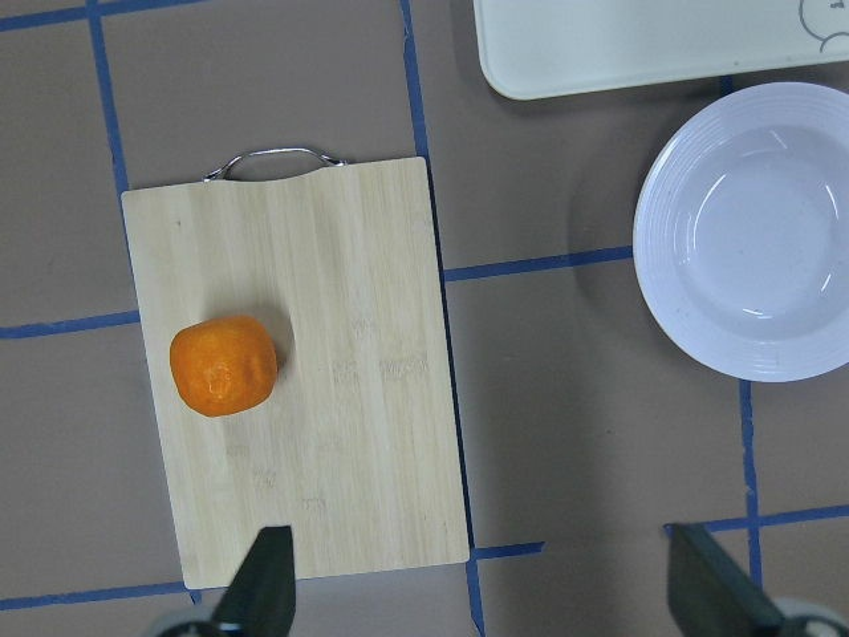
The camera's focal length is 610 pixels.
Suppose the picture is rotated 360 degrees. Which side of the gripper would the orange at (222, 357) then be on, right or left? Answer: Left
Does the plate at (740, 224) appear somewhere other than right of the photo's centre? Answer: No
